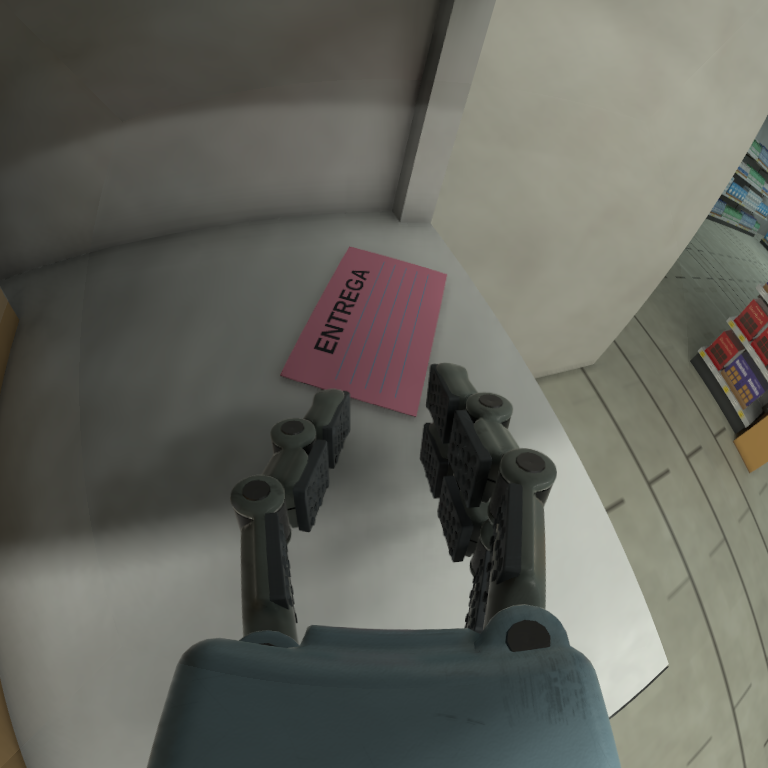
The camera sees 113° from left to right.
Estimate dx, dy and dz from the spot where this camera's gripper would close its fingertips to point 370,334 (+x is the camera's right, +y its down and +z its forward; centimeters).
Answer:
(-0.9, -4.4, 8.5)

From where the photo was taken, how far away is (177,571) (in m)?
0.139

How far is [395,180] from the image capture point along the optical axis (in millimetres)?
297

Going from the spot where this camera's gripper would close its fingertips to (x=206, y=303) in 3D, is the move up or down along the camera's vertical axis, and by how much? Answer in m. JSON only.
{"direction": "up", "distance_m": 0.066}

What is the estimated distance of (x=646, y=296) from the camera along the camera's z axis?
139.0 centimetres

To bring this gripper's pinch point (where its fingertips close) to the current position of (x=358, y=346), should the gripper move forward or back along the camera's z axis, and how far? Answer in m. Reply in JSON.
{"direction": "forward", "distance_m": 0.078}

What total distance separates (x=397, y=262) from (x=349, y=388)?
0.118m

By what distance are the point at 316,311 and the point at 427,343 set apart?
0.071m

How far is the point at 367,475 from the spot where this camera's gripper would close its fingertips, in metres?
0.048

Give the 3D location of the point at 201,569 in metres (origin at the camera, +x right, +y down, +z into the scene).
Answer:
(-0.079, 0.080, 0.142)

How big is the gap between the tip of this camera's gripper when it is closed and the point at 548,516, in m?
0.108

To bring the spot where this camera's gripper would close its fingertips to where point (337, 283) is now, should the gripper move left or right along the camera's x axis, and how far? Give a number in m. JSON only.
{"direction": "left", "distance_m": 0.032}

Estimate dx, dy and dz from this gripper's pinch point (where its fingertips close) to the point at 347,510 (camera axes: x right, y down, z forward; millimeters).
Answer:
(-18, 43, 25)

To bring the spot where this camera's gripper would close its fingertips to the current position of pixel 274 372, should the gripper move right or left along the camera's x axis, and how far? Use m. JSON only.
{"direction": "left", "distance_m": 0.061}

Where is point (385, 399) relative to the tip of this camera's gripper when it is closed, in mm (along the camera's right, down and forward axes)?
(0, -7, 60)

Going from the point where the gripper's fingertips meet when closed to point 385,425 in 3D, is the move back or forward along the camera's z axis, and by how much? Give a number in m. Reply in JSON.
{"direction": "forward", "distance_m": 0.054}

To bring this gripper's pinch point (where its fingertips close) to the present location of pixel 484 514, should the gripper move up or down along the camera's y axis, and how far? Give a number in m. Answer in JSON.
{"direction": "down", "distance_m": 0.025}

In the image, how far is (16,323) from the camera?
188 mm

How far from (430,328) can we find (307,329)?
7.6 centimetres

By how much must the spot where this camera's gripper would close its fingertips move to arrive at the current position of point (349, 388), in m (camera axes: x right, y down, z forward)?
(-0.020, -0.012, 0.061)
